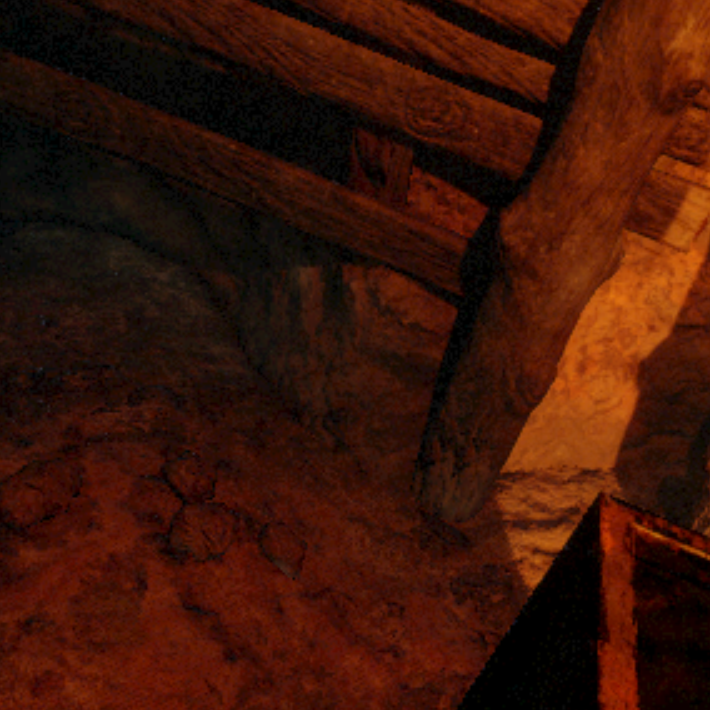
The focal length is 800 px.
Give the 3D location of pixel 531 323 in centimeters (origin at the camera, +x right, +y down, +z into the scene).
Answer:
(64, -12, 282)

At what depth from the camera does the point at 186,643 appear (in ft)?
8.45

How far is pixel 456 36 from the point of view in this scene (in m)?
2.64

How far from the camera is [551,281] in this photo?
271cm

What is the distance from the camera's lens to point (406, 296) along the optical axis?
325 cm

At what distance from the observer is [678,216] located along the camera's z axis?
8.99 ft

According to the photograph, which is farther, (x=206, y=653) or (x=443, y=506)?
(x=443, y=506)

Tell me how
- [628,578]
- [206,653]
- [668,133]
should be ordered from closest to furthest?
[628,578] < [668,133] < [206,653]

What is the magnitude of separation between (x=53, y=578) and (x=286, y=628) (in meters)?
0.77

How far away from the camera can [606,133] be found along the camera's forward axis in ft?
7.92

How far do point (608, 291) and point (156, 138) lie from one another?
1.97 m

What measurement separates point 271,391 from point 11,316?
3.83 ft

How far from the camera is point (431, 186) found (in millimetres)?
3112

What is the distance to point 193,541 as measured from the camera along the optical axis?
2.81 meters

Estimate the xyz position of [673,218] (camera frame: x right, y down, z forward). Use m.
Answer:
(1.15, -0.50, 2.75)

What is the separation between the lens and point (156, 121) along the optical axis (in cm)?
311

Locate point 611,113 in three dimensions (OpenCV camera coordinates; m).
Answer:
(0.81, -0.76, 2.39)

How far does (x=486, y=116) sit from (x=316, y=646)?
1.91 m

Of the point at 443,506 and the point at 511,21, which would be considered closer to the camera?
the point at 511,21

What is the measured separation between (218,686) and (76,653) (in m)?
0.43

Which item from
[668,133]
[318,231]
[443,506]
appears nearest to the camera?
[668,133]

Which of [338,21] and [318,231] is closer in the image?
[338,21]

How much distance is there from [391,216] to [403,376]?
70 centimetres
